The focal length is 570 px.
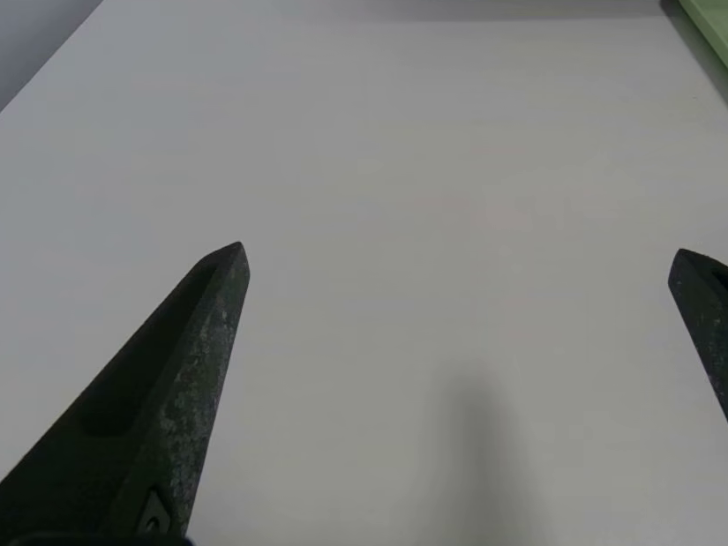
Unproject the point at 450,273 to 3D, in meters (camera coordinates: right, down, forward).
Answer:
(0.035, 0.000, 0.227)

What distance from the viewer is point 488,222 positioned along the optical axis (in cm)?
24.6

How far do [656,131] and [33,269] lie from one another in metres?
0.30

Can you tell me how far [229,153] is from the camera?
298 millimetres

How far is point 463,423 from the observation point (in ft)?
0.59

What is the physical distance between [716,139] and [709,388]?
0.15 m

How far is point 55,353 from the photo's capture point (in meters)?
0.22

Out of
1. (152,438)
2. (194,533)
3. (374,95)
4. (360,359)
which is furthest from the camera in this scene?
(374,95)

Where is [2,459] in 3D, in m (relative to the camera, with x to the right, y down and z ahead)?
(-0.115, 0.060, 0.190)

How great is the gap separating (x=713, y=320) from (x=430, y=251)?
5.65 inches

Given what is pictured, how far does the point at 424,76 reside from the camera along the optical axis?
33.9 centimetres

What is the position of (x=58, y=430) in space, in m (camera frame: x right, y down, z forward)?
(-0.039, 0.020, 0.076)

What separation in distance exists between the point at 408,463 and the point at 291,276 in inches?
3.67

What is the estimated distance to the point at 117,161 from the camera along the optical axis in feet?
0.99

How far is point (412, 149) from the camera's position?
0.29m

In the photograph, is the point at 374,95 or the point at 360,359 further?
the point at 374,95

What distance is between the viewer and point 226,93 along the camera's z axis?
1.121 feet

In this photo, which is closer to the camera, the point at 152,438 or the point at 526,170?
the point at 152,438

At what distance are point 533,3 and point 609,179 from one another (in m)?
0.20

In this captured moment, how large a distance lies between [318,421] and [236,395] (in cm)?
3.1

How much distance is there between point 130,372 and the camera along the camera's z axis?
8.6cm

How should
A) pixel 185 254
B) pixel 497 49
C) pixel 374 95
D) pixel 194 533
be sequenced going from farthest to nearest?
pixel 497 49 > pixel 374 95 > pixel 185 254 > pixel 194 533

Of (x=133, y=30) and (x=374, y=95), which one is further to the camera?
(x=133, y=30)
